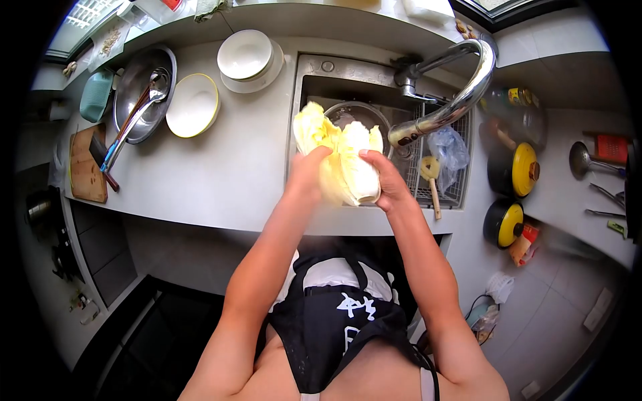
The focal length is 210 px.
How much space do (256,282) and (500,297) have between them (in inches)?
48.27

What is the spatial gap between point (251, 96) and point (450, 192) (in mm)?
776

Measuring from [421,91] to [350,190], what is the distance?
1.500ft

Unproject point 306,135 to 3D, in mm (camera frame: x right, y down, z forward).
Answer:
(-40, -104, 370)

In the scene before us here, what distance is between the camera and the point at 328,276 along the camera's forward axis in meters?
0.446

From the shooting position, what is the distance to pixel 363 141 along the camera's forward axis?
369 mm

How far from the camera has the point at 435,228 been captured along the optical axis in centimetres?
66.8

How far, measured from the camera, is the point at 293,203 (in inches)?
13.01

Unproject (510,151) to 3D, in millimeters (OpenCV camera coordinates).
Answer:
(617, -136, 479)

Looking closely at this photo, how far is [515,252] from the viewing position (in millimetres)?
641

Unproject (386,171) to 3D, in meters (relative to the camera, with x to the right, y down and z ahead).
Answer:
(0.100, -0.035, 0.339)

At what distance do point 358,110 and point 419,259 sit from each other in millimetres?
601

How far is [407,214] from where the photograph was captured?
13.54 inches

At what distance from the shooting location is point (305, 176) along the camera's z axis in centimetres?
34.3

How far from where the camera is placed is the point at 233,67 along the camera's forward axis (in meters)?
0.382

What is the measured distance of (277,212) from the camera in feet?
1.083

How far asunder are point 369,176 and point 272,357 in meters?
0.334

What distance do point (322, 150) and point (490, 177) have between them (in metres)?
0.708
